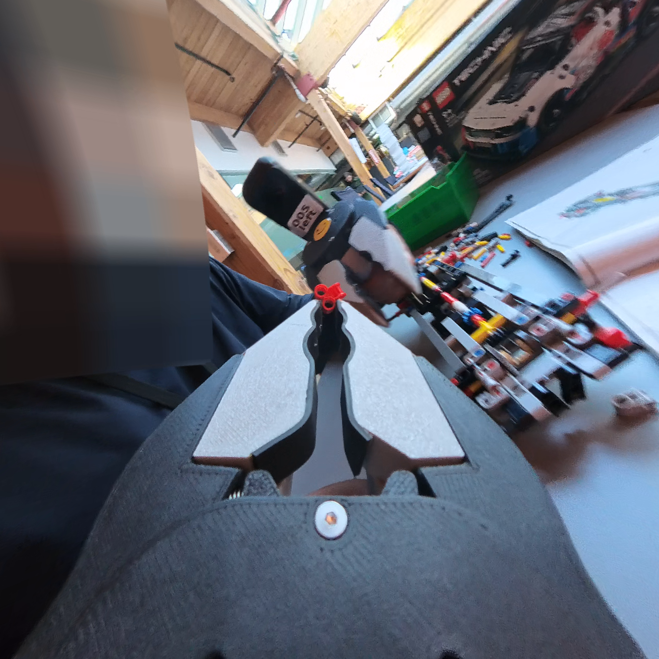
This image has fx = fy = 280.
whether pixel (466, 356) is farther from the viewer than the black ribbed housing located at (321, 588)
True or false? true
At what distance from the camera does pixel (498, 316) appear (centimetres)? 19.2
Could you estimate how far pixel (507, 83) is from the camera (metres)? 0.566
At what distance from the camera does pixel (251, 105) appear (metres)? 4.687
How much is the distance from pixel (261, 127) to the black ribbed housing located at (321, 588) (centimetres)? 629.3
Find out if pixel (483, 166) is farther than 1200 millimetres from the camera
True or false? false
